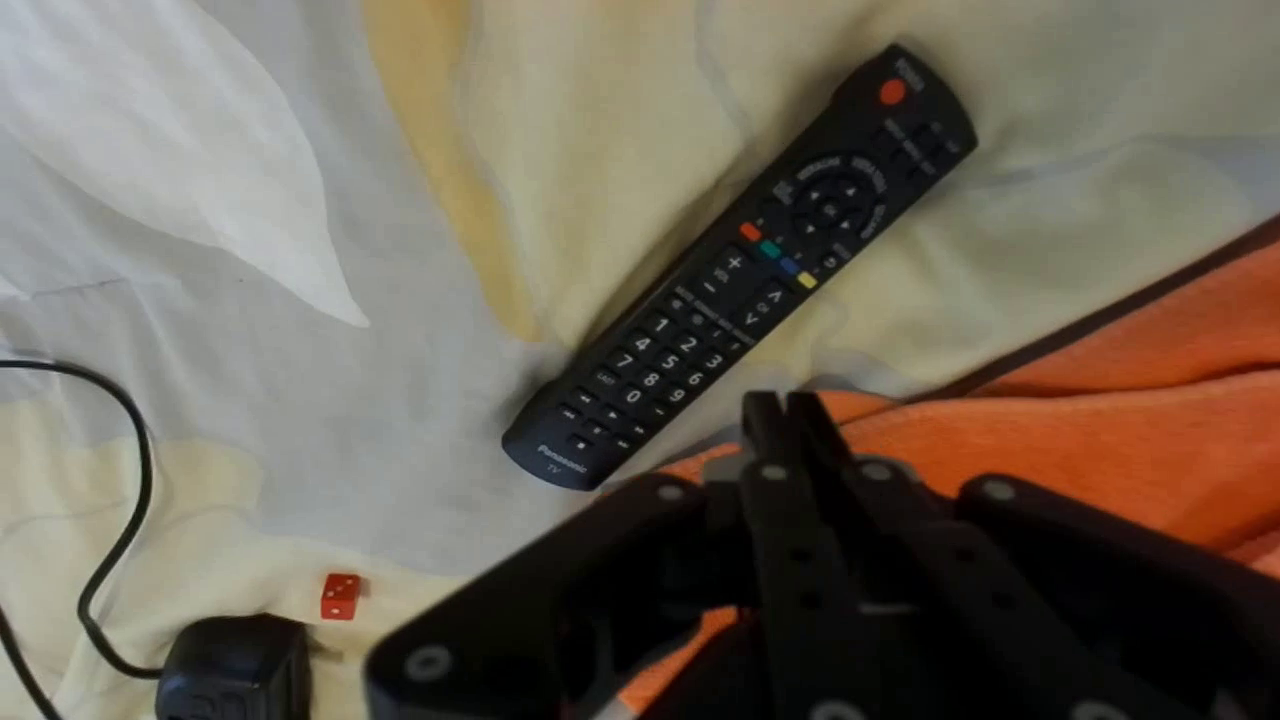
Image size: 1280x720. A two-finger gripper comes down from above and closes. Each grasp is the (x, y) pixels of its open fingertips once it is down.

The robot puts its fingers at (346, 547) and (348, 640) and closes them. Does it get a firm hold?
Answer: Yes

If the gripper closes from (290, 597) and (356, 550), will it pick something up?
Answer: No

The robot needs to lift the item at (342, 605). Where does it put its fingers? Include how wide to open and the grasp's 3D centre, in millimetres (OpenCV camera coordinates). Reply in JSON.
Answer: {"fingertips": [[313, 584], [372, 603]], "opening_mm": 30, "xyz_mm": [-148, 113, 360]}

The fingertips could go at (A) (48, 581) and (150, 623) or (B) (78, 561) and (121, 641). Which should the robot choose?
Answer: A

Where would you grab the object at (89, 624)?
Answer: [[83, 559], [139, 586]]

